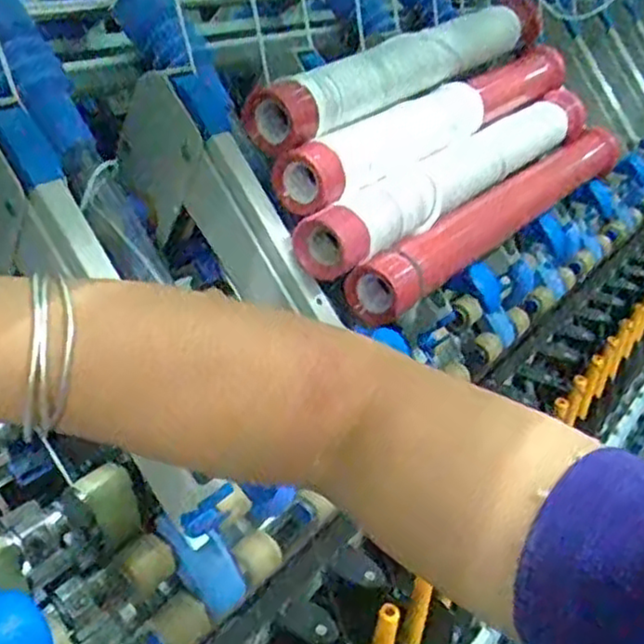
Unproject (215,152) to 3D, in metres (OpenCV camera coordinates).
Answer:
(-0.072, -0.115, 0.497)

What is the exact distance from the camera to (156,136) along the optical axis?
1.713 ft

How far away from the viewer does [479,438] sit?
0.924 feet

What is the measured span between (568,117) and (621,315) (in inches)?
18.51

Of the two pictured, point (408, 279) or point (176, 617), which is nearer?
point (176, 617)

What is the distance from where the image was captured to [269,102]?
49.9 cm

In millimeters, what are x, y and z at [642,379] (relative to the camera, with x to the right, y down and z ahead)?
(559, 100, 1275)

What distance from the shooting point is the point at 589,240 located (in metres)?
0.919

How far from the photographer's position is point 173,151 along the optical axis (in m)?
0.519

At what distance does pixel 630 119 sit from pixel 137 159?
76.7cm

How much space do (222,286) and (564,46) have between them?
0.631 meters

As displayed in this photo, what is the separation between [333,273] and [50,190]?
186 mm

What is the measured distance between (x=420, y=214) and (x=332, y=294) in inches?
3.80

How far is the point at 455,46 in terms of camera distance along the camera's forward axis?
646 mm

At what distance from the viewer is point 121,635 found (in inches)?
16.60

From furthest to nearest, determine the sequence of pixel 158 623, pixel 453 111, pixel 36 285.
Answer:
pixel 453 111, pixel 158 623, pixel 36 285

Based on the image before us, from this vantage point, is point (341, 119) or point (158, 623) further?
point (341, 119)

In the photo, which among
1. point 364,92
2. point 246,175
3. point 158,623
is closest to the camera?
point 158,623

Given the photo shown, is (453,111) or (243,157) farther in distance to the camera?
(453,111)

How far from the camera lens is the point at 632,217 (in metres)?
1.007

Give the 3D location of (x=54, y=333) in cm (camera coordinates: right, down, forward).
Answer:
(-10.1, 0.4, 27.3)

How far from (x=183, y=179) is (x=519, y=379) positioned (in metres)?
0.564

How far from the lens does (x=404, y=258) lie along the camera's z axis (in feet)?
1.665
